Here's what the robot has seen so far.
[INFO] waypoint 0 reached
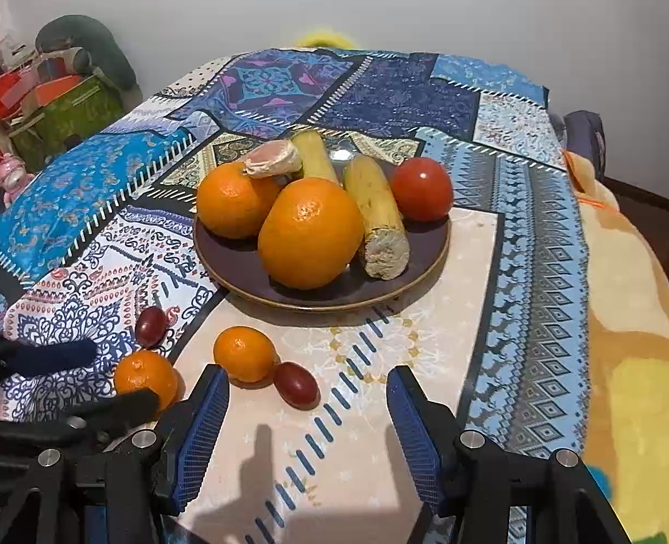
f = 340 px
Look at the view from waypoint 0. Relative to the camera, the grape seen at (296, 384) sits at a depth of 0.164 m.
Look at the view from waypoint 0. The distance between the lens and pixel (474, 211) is 0.272 m.
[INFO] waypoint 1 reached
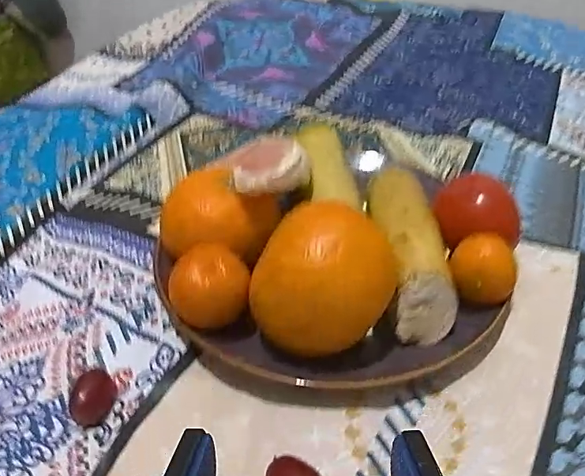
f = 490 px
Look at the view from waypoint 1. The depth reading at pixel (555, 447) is 0.176 m.
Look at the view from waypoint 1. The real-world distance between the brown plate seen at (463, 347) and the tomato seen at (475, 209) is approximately 0.074 m.
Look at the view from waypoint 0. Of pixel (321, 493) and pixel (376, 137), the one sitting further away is pixel (376, 137).
